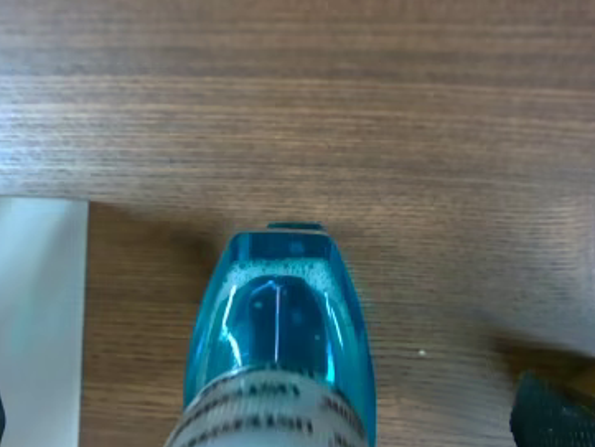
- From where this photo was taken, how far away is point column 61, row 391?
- 0.219m
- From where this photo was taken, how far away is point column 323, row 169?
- 0.234m
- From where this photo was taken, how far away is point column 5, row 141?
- 0.238m
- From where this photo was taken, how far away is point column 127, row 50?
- 0.236m
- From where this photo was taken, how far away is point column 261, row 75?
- 0.234m
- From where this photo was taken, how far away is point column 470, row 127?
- 0.232m
